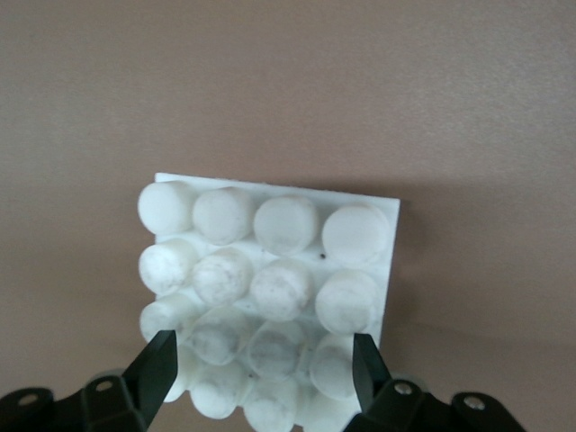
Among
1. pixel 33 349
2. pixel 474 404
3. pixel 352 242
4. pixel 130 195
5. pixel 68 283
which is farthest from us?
pixel 33 349

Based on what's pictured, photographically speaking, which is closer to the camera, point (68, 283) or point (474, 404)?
point (474, 404)

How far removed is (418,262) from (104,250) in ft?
0.612

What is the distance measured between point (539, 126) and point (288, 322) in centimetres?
13.5

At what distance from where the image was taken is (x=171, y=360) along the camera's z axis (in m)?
0.147

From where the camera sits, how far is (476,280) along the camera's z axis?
0.513 ft

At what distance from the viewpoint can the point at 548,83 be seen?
138 mm

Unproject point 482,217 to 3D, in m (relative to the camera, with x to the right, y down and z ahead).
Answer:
(0.084, 0.000, 0.152)

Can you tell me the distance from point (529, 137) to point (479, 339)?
92 mm

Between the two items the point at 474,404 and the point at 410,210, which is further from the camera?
the point at 410,210

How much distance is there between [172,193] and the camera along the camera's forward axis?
6.46 inches

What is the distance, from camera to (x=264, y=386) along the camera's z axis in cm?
15.8

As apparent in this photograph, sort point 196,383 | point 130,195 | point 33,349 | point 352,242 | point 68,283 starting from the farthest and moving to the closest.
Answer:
1. point 33,349
2. point 68,283
3. point 130,195
4. point 196,383
5. point 352,242

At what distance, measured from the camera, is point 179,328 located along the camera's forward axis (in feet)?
0.539

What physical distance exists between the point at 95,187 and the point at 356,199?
0.162m

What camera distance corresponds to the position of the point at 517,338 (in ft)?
0.508

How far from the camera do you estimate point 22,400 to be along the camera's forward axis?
0.100m

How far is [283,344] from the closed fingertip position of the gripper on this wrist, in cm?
1.5

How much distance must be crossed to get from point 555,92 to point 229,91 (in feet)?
0.474

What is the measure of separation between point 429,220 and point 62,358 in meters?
0.263

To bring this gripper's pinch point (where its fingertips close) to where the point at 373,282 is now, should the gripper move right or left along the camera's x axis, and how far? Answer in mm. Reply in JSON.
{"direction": "right", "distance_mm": 46}

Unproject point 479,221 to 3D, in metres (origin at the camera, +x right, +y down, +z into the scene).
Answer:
(0.083, 0.002, 0.153)

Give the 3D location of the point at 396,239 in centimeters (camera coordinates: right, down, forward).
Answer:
(5.0, 1.1, 16.4)

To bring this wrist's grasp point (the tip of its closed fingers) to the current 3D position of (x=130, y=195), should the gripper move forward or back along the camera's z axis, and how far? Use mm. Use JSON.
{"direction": "forward", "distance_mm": 43}

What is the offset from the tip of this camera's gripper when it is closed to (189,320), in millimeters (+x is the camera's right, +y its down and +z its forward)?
(-38, -10, 5)

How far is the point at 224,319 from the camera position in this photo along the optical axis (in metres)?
0.160

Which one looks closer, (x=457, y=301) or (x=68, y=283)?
(x=457, y=301)
